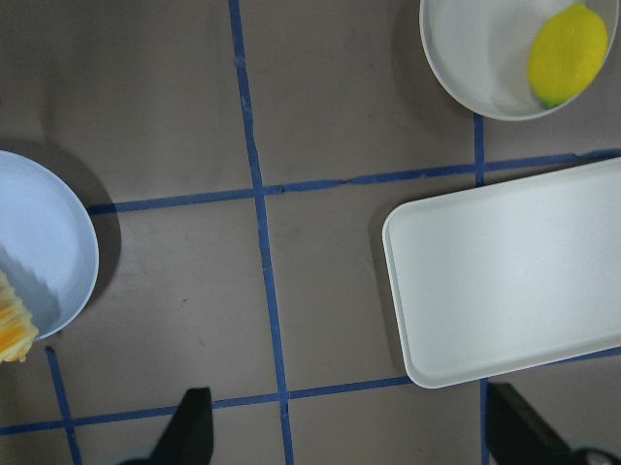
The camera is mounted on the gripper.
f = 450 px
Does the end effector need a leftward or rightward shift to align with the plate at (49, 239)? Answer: left
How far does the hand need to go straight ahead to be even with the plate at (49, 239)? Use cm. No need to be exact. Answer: approx. 31 cm
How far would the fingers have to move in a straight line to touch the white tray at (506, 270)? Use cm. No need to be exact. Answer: approx. 40 cm
